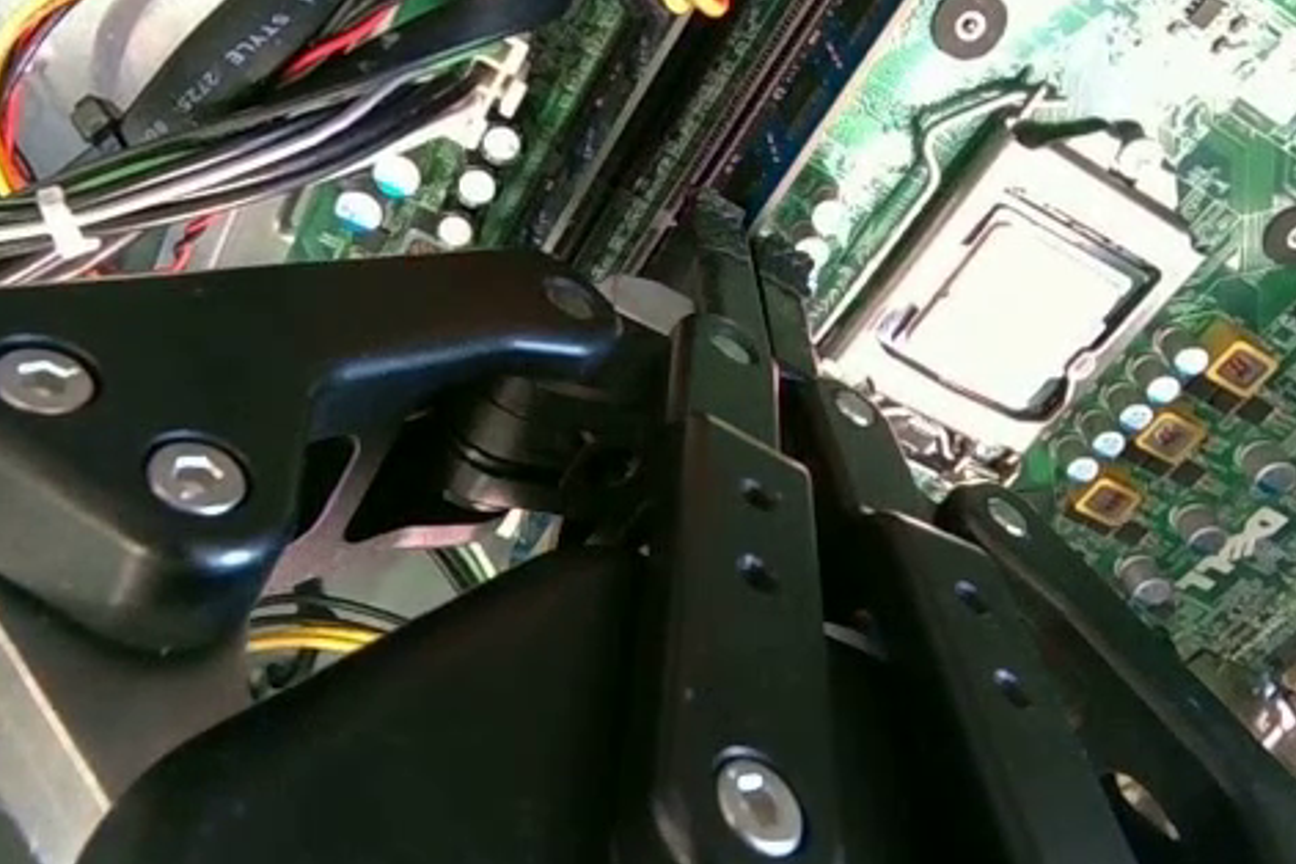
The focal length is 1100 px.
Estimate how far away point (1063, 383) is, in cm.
20.2
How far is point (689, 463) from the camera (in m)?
0.09
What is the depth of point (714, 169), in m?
0.18
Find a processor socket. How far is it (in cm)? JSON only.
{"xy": [1035, 273], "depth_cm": 19.0}
